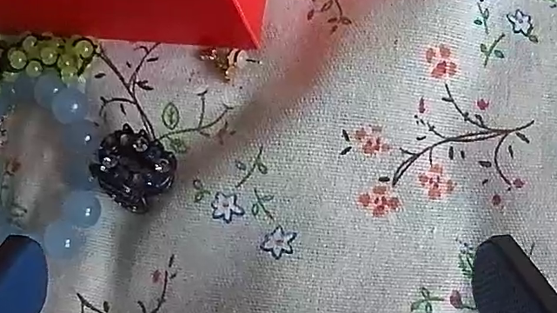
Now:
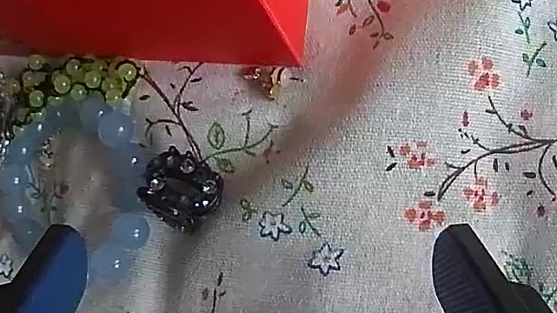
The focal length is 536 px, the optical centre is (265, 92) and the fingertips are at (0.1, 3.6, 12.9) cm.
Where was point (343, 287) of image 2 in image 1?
[296, 271]
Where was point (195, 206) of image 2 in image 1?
[148, 185]
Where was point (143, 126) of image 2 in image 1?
[98, 104]
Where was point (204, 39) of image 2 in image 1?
[163, 17]
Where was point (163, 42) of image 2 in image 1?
[122, 19]
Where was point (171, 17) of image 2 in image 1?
out of view
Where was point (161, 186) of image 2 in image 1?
[113, 164]
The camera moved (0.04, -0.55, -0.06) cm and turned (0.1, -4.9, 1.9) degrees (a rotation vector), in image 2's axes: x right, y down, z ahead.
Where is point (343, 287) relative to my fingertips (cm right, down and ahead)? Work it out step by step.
In image 1: (296, 271)
Lens distortion: too large to triangulate
Depth by eye ≈ 14.6 cm
Right of the camera ≈ 2.3 cm
Down from the camera ≈ 5.6 cm
From the fingertips = (right, down, depth) − fingertips = (2.3, 5.6, 14.6) − (0.1, 3.6, 12.9) = (2.2, 2.0, 1.7) cm
Between the fingers? no
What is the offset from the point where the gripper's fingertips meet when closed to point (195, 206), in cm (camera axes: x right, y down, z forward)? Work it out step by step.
In image 1: (148, 185)
Lens distortion: small
Without the rotation = (148, 185) rotated by (-0.1, 4.9, -1.9) degrees = (198, 188)
Disparity in y = 188 − 206 = -18 px
Pixels from centre = 188 − 92 = 96 px
Depth = (focal length × move down − pixels from centre × move ahead) ÷ disparity = (536 × (-0.55) − 96 × (-0.06)) ÷ (-18) = (-294.8 − (-5.76)) ÷ (-18) = -289.04 ÷ (-18) = 16.1 cm
Right of the camera = (x − centre x) × depth ÷ focal length = (195 − 265) × 16.1 ÷ 536 = -2.1 cm
Down from the camera = (y − centre y) × depth ÷ focal length = (206 − 92) × 16.1 ÷ 536 = 3.4 cm
From the fingertips = (right, down, depth) − fingertips = (-2.1, 3.4, 16.1) − (0.1, 3.6, 12.9) = (-2.2, -0.2, 3.2) cm
Between the fingers? no
